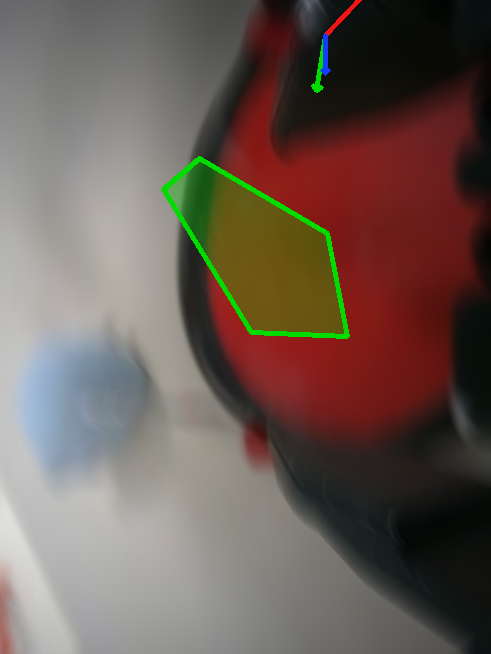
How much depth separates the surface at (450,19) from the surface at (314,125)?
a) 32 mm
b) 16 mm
a
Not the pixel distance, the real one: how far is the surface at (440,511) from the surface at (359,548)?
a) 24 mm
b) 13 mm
b
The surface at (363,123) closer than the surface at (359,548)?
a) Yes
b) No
b
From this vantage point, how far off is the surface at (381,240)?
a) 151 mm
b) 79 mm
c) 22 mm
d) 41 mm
a
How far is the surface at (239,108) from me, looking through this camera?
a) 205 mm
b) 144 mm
a
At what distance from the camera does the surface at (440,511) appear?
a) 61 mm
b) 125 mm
a
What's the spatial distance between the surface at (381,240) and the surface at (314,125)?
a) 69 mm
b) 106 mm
a
